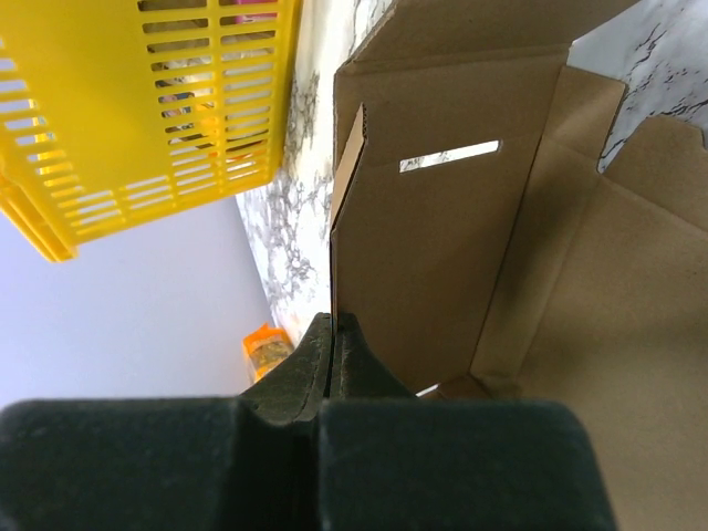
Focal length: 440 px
How far should you strafe to line up with the box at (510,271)?
=> 2.7in to the right
How far does the hand need to go straight ahead to be even with the box?
=> approximately 1.2in
